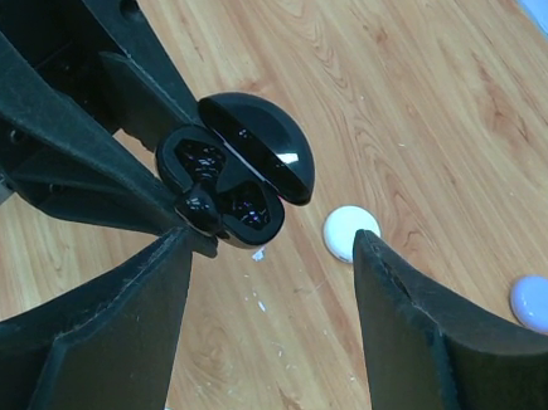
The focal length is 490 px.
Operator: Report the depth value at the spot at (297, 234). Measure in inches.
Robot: I'd say 16.6 in.
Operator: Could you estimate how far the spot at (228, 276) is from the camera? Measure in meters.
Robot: Its depth is about 0.392 m.
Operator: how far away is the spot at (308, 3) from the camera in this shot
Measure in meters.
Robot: Looks like 0.544 m.
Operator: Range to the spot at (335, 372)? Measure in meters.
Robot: I'd estimate 0.379 m.
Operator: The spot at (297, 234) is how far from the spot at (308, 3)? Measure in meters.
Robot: About 0.284 m, straight-line.
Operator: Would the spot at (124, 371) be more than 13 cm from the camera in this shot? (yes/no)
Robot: No.
